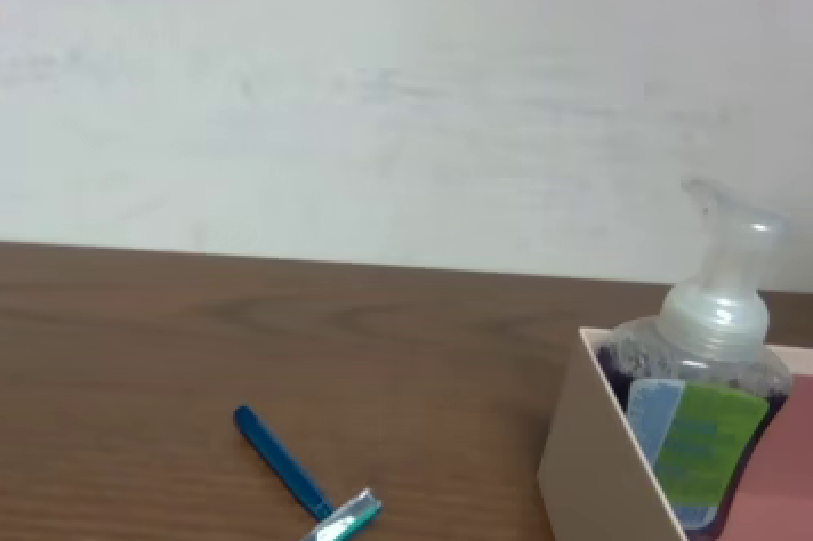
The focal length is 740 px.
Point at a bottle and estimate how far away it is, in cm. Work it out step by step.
Location: (699, 380)
Endpoints: (626, 325), (783, 402)
Size in pixels = sqrt((783 - 626)^2 + (402 - 325)^2) = 175 px
True size ≈ 7.2 cm
Distance = focal length * true size / size in pixels = 740 * 7.2 / 175 = 30.4 cm
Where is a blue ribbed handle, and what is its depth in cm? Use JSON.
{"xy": [256, 434], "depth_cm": 39.0}
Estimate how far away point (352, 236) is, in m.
0.608
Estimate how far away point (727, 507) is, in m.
0.347
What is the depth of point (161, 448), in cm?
38.7
